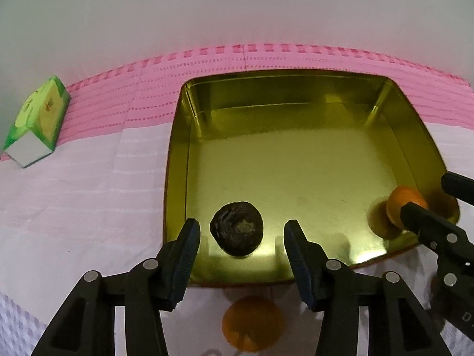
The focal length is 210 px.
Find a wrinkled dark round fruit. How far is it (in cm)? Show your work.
Pixel: (236, 225)
Opposite edges: (219, 209), (257, 246)
Size in pixels = sqrt((257 - 219)**2 + (246 - 209)**2) = 53 px
Real size ~ 3.7 cm
Depth = focal length * real size / size in pixels = 210 * 3.7 / 53 = 14.7 cm
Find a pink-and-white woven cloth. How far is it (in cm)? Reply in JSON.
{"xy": [83, 209], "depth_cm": 17.2}
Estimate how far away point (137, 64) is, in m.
0.286
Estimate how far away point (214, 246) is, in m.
0.154
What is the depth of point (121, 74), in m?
0.279
